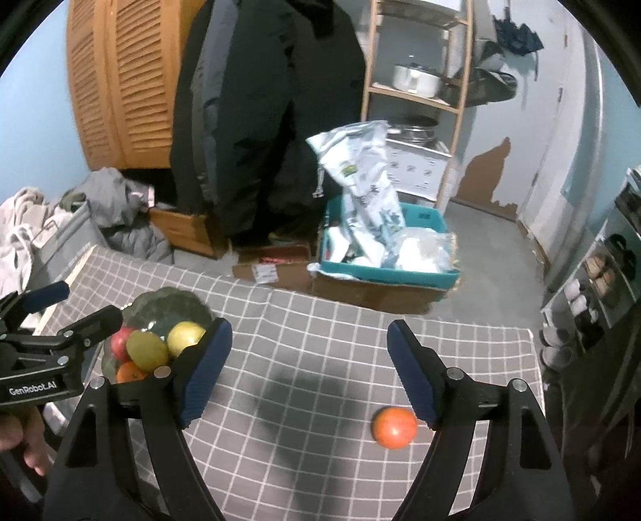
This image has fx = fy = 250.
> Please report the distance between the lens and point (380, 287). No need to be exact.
58 cm
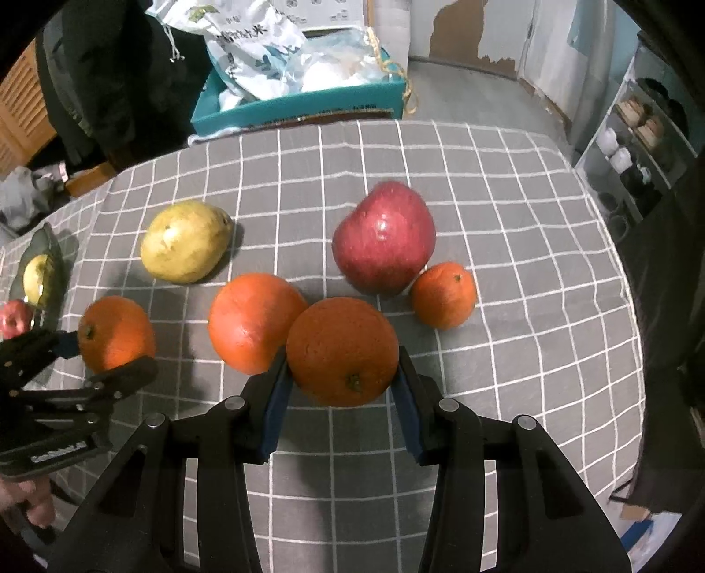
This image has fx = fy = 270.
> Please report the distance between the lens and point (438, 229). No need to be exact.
22 cm
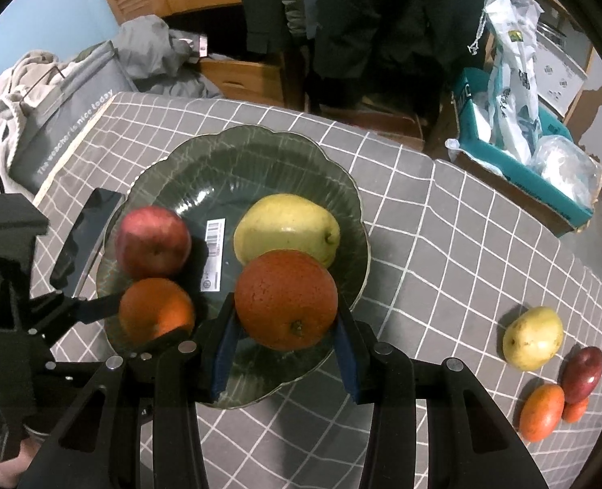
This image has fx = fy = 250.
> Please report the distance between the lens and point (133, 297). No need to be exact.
15 cm
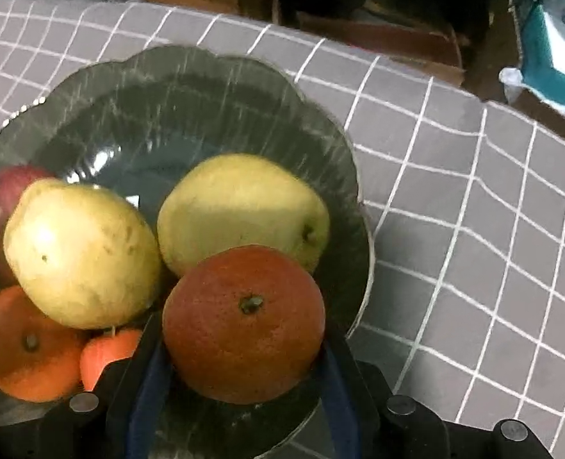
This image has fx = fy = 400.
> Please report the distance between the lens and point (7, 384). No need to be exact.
14 cm
